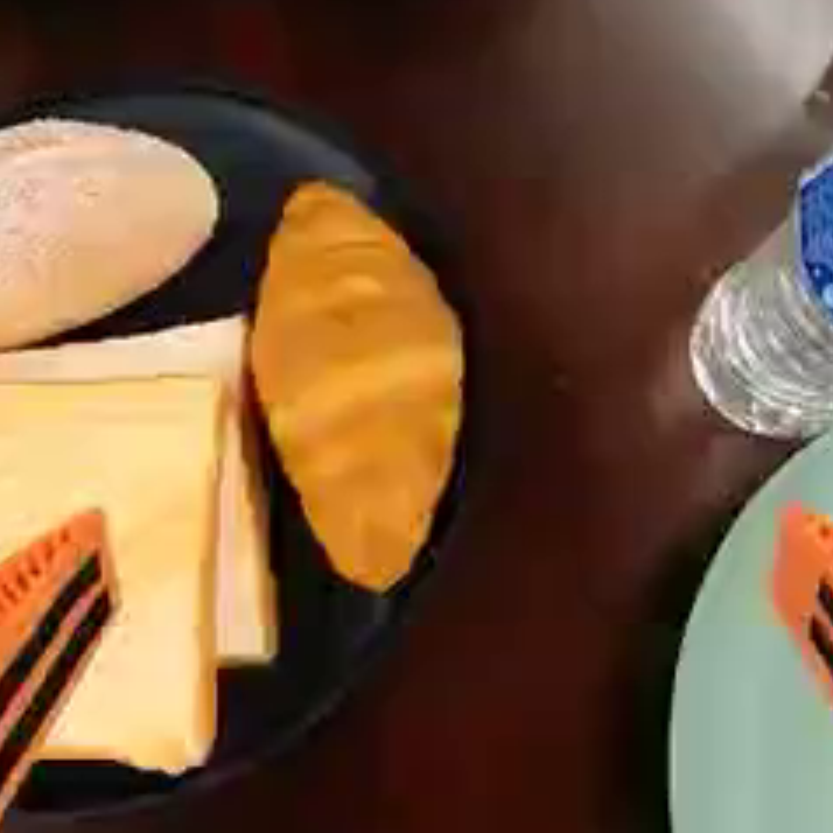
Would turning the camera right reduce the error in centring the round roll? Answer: no
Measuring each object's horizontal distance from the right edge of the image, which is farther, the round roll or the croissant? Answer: the round roll
